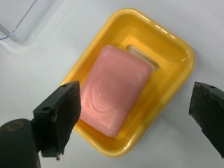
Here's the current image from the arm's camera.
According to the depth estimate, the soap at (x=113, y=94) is 14 centimeters from the camera.
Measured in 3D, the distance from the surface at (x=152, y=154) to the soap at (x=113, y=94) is 9 centimeters.
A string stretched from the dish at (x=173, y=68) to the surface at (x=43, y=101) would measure 13 centimeters.
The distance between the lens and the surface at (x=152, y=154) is 17 centimeters.
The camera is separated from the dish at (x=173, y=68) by 15 centimeters.
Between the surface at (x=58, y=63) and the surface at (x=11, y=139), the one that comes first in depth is the surface at (x=11, y=139).
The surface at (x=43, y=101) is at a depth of 7 centimeters.
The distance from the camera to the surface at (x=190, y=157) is 16 centimeters.
